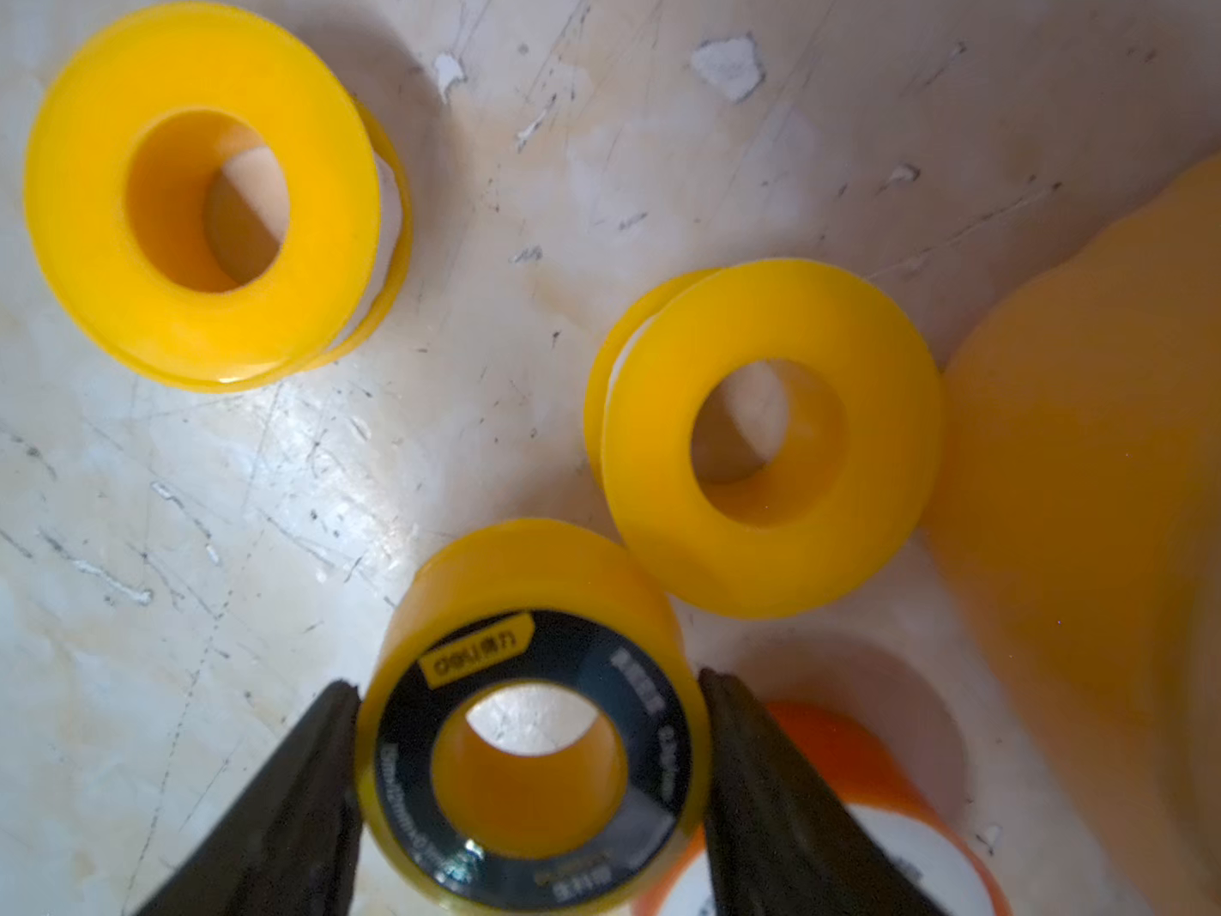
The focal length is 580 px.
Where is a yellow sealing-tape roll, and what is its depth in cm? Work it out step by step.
Position in the image: (506, 832)
Endpoints: (360, 713), (707, 717)
Size in pixels = √((707 - 360)² + (717 - 713)²) = 347 px
Real size ≈ 5.1 cm
Depth = focal length × real size / size in pixels = 580 × 5.1 / 347 = 8.5 cm
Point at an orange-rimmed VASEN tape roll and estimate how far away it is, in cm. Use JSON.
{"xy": [855, 763], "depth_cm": 11.6}
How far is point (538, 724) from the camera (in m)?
0.133
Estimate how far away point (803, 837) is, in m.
0.062
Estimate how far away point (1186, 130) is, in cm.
11.5
